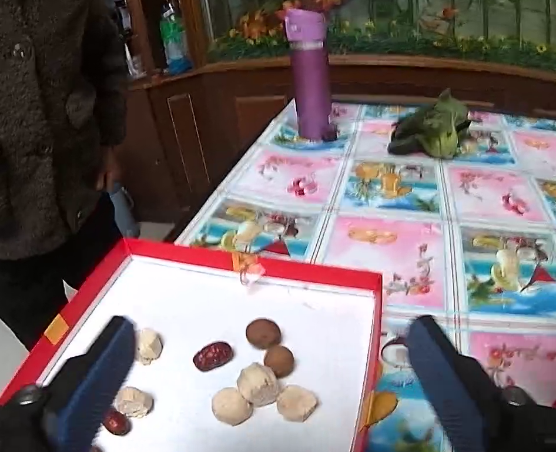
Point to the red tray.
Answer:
(368,367)

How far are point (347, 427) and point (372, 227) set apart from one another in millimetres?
233

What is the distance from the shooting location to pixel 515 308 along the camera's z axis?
10.71 inches

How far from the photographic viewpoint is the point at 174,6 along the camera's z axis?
1257mm

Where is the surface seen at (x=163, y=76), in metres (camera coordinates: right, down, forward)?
(-0.478, -0.627, 1.374)

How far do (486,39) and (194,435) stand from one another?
152.2 centimetres

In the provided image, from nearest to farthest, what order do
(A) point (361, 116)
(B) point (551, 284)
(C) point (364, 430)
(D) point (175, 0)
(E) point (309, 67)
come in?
(C) point (364, 430)
(B) point (551, 284)
(E) point (309, 67)
(A) point (361, 116)
(D) point (175, 0)

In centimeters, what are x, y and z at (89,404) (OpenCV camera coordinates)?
(-4.6, 4.4, 7.2)

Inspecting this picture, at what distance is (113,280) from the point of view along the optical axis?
33.4 centimetres

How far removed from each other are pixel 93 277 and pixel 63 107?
0.935 feet

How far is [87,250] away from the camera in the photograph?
1.948ft

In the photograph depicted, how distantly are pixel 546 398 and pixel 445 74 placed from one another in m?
1.26

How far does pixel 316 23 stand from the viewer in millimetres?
487

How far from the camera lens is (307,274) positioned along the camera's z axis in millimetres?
309

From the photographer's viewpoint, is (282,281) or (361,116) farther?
(361,116)

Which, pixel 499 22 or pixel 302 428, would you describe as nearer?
pixel 302 428

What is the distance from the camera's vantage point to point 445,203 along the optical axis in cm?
41.4

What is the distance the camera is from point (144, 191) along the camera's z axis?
5.526ft
